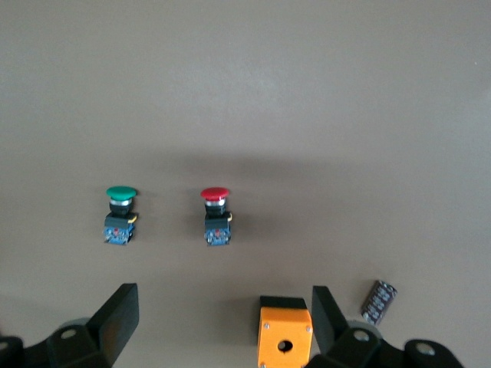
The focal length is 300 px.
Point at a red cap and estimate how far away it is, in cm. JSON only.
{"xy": [213, 195], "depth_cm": 40.1}
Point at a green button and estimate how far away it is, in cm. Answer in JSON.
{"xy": [118, 193], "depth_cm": 40.0}
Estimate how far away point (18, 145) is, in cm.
41.2
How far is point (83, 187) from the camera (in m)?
0.426
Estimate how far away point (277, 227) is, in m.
0.442
